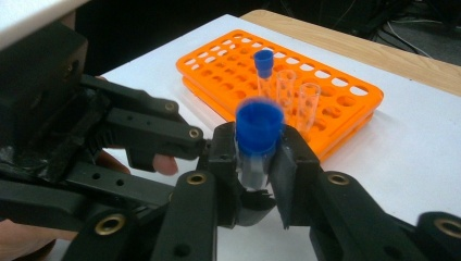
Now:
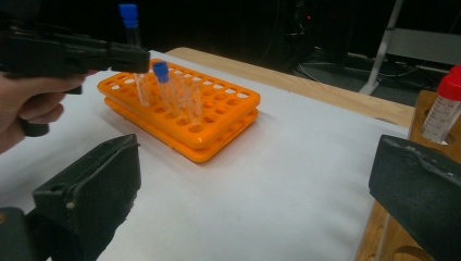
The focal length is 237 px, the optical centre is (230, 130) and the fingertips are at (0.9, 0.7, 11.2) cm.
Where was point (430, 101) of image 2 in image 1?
out of view
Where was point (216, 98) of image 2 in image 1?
[322, 93]
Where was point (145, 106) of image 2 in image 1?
[230, 95]
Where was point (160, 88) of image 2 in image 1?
[261, 83]
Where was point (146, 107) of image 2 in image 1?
[231, 97]
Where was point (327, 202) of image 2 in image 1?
out of view
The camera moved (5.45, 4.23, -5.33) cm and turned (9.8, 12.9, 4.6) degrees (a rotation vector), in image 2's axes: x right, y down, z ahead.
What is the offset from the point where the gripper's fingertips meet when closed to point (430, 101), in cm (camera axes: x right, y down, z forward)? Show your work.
In image 1: out of view, so can't triangulate
Depth by eye ≈ 22.0 cm
Right of the camera ≈ 18.8 cm
Down from the camera ≈ -2.7 cm
From the fingertips = (right, down, depth) - fingertips = (18.8, -2.7, 22.0) - (0.9, 0.7, 11.2) = (17.9, -3.4, 10.8) cm
Is that point where the fingertips would close? no
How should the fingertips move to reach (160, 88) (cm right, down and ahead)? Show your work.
In image 1: (261, 83)
Lens distortion: small
Corrected for the turn = (261, 83) rotated by (-9.8, -12.9, -4.6) degrees = (205, 124)
Shift in x = 205 - 160 = 45 px
Pixels from centre = 205 - 230 = -25 px
Depth = (focal length * move right - pixels from centre * move ahead) / shift = (237 * 5.45 - (-25) * (-5.33)) / 45 = (1291.65 - 133.25) / 45 = 1158.4 / 45 = 25.7 cm
Right of the camera = (x - centre x) * depth / focal length = (160 - 230) * 25.7 / 237 = -7.6 cm
Down from the camera = (y - centre y) * depth / focal length = (88 - 130) * 25.7 / 237 = -4.6 cm
From the fingertips = (right, down, depth) - fingertips = (-7.6, -4.6, 25.7) - (0.9, 0.7, 11.2) = (-8.5, -5.3, 14.5) cm
Is that point where the fingertips would close? no
